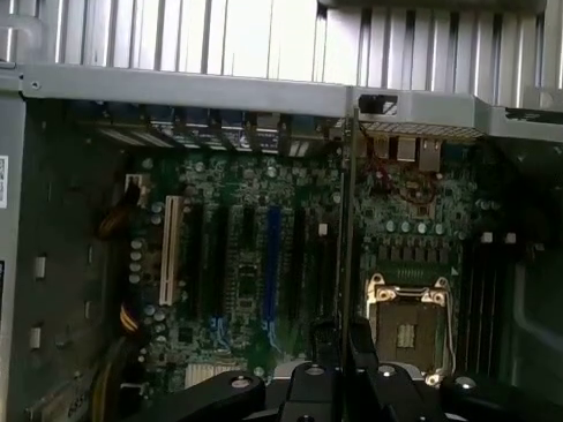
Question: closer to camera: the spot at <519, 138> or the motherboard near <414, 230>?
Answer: The spot at <519, 138>

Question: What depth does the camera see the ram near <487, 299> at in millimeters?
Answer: 375mm

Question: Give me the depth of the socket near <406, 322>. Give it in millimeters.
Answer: 374mm

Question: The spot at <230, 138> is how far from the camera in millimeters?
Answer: 302mm

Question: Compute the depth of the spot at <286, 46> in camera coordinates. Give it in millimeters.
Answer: 390mm

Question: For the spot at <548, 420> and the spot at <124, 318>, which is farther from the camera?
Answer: The spot at <124, 318>

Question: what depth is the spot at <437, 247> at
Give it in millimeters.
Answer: 375mm

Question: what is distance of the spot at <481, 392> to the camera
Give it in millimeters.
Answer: 98mm

